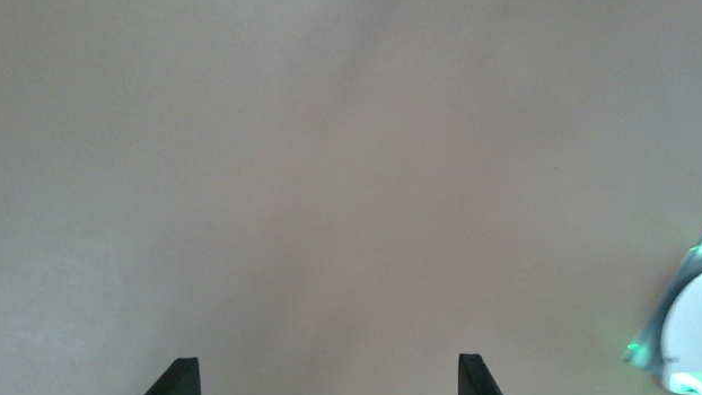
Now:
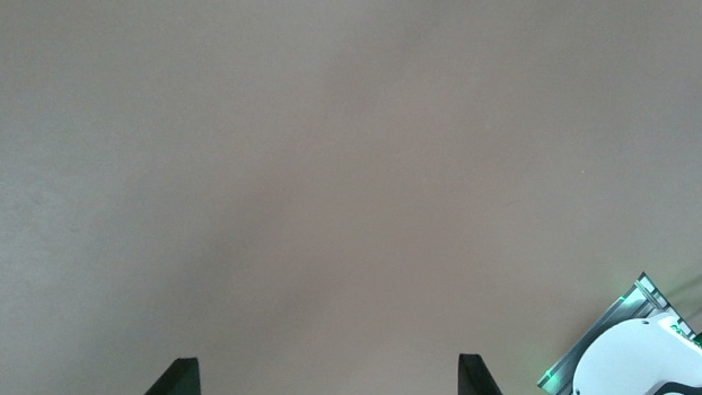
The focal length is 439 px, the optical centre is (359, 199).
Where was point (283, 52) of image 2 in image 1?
[283, 61]
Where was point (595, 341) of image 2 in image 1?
[677, 300]
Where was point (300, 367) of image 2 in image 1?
[369, 391]
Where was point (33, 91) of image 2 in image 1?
[36, 158]
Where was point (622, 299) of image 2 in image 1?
[695, 249]
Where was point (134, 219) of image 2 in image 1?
[165, 269]
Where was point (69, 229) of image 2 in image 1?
[101, 294]
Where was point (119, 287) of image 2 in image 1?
[163, 344]
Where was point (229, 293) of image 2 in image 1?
[279, 328]
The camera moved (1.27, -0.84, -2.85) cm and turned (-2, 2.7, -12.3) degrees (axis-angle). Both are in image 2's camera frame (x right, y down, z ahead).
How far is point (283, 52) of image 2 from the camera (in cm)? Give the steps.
Match in image 1: (283, 61)
Lens distortion: small
Corrected for the turn = (283, 61) rotated by (2, -2.7, 12.3) degrees = (294, 27)
Shift in y = 27 - 52 = -25 px
Pixels from centre = 27 - 199 = -172 px
Depth = (focal length * move down - pixels from centre * move ahead) / shift = (439 * (-0.84) - (-172) * (-2.85)) / (-25) = (-368.76 - 490.2) / (-25) = -858.96 / (-25) = 34.4 cm
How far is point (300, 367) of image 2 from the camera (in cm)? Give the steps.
Match in image 1: (369, 391)
Lens distortion: small
Corrected for the turn = (369, 391) rotated by (2, -2.7, 12.3) degrees = (309, 369)
Shift in x = 309 - 300 = 9 px, too small to triangulate
Depth by eye ~ 44.6 cm
